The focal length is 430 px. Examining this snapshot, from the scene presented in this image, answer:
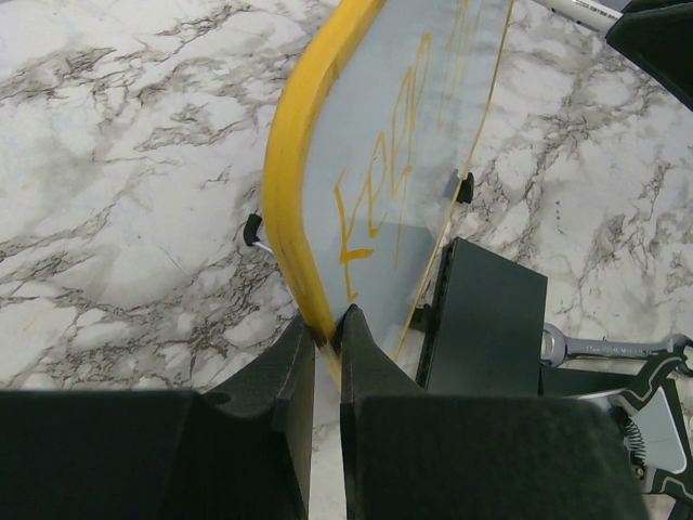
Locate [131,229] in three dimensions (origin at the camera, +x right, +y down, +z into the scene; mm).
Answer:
(-162, -27, 313)

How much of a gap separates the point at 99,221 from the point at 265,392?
0.950ft

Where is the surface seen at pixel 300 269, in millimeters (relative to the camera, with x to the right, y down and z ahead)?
(-11, 1, 94)

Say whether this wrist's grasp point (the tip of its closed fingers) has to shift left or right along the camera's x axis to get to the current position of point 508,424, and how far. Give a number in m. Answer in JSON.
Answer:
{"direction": "right", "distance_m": 0.019}

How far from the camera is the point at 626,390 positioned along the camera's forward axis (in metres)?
0.340

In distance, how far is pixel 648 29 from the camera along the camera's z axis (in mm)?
182

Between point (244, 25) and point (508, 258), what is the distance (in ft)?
1.132

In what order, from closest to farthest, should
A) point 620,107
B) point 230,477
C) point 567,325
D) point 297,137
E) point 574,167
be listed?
point 230,477
point 297,137
point 567,325
point 574,167
point 620,107

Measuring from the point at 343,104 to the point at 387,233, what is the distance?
81 millimetres

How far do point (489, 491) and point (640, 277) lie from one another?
21.36 inches

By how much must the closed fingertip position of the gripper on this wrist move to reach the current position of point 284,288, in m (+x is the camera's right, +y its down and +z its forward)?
(-0.045, 0.000, 0.187)

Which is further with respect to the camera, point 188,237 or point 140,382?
point 188,237

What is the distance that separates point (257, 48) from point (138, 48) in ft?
0.345

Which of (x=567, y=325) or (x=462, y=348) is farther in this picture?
(x=567, y=325)

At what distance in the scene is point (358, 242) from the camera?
132mm

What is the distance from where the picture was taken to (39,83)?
32.5 centimetres

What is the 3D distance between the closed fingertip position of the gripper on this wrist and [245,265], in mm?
198

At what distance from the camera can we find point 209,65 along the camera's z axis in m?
0.382

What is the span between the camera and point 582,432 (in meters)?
0.032

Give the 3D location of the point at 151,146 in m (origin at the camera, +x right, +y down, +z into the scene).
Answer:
(-0.160, -0.095, 0.339)

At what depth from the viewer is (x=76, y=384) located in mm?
271

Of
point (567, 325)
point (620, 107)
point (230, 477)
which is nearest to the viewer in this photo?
point (230, 477)

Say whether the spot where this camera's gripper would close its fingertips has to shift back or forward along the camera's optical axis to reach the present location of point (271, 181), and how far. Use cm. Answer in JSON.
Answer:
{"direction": "back", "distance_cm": 7.2}

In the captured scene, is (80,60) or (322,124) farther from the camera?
(80,60)

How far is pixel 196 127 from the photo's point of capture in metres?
0.357

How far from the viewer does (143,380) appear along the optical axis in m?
0.284

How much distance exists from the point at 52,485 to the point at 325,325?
0.309 ft
